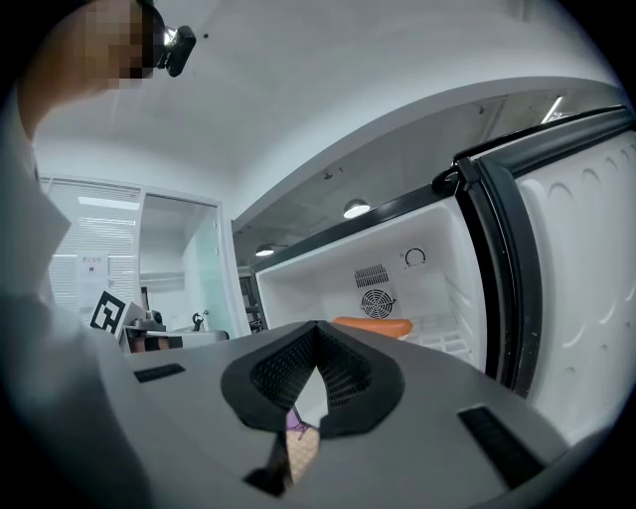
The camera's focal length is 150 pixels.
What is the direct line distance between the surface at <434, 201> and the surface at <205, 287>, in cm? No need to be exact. 226 centimetres
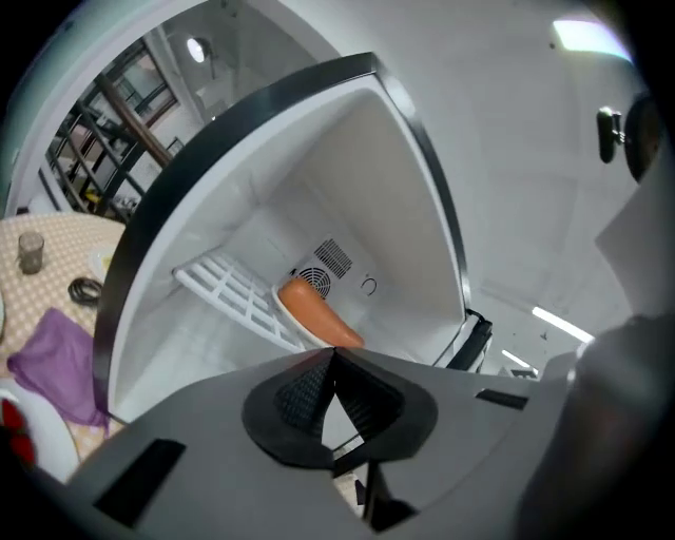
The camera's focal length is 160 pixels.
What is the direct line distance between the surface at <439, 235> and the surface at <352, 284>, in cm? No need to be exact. 21 centimetres
